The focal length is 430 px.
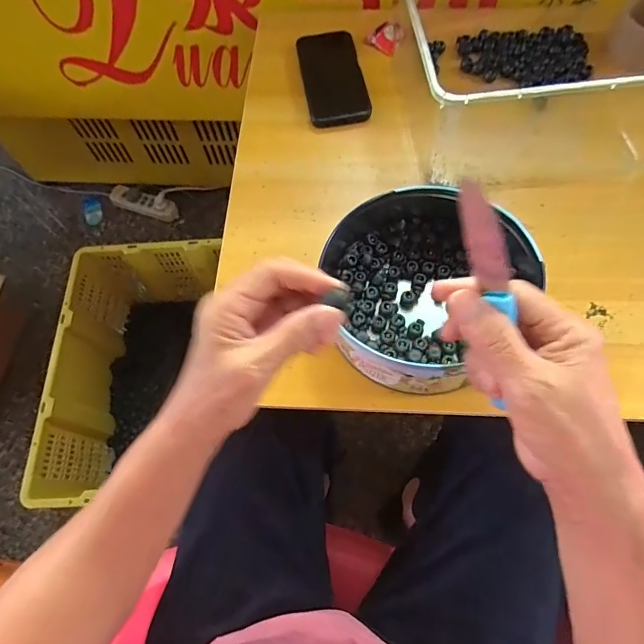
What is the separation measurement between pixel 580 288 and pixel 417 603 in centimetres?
37.1

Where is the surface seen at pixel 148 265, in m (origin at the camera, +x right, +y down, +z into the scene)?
(-0.346, -0.112, 0.848)

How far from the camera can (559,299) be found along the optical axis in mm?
442

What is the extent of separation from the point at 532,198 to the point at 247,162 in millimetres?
339

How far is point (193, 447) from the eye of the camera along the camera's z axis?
27.1cm

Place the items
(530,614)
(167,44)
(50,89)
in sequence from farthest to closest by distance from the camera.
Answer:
(50,89)
(167,44)
(530,614)

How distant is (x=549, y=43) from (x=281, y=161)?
397mm

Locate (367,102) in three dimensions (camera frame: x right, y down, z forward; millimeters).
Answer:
(58, -280, 542)

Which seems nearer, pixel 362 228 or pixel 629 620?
pixel 629 620

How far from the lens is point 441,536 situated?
456 mm

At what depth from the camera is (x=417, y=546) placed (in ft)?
1.541

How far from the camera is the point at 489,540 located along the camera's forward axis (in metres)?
0.424

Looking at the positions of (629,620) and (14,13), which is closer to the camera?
(629,620)

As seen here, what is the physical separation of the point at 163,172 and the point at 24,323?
1.615ft

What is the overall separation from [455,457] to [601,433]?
0.298 meters

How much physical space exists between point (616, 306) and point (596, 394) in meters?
0.269

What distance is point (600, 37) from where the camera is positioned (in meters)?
0.570

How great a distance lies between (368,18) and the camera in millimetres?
622

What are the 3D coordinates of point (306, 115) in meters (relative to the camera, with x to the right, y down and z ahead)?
(-0.020, -0.267, 0.550)

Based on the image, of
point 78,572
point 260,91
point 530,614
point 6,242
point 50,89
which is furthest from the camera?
point 50,89

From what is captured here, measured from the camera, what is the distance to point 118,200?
1130mm

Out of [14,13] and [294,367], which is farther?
[14,13]

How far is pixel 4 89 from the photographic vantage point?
1.223 metres
